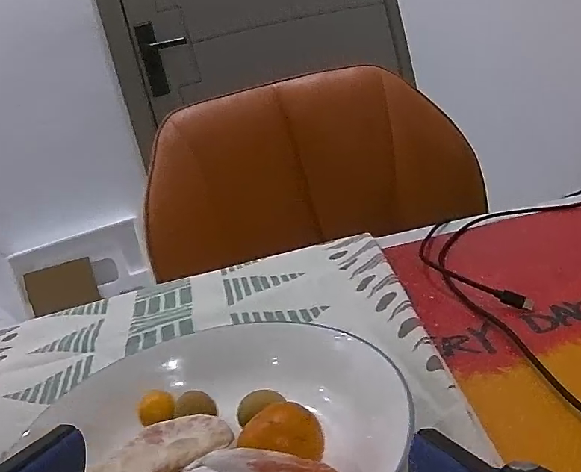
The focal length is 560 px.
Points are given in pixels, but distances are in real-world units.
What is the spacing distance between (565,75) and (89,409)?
96.2 cm

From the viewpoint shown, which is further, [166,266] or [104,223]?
[104,223]

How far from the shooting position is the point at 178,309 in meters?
0.474

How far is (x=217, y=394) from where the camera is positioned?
314 millimetres

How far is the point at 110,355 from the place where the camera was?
40.9 centimetres

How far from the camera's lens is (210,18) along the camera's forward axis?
1.578 metres

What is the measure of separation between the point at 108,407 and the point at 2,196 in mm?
1575

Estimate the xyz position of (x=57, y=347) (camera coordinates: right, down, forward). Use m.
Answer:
(-0.203, 0.095, 0.450)

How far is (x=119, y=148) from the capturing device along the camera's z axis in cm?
164.9

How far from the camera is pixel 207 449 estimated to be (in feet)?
0.799

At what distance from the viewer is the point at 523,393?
28.0 centimetres

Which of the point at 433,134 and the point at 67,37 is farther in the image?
the point at 67,37

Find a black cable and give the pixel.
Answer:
(511, 299)

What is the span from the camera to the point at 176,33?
1577 mm

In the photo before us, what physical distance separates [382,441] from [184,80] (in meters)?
1.544

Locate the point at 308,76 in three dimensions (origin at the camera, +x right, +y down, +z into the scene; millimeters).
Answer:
(30, -245, 835)

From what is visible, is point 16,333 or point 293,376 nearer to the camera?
point 293,376

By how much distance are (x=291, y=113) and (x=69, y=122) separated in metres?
1.060
